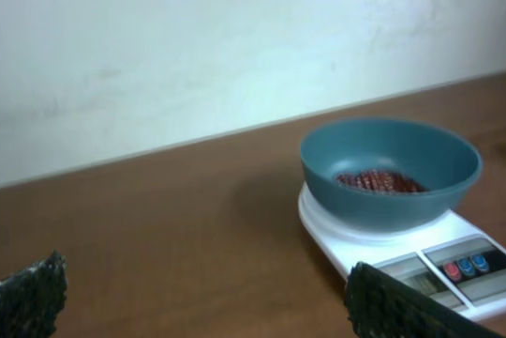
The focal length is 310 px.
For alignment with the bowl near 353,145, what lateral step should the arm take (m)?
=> 0.187 m to the right
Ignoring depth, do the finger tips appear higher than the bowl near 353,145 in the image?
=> no
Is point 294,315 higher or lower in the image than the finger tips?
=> lower
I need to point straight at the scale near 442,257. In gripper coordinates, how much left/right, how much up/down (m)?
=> 0.225 m to the right and 0.134 m down
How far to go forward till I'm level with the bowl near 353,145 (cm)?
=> 30.1 cm
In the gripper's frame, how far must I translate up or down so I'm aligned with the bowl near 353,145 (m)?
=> 0.075 m down
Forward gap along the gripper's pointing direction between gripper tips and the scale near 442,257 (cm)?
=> 15.5 cm
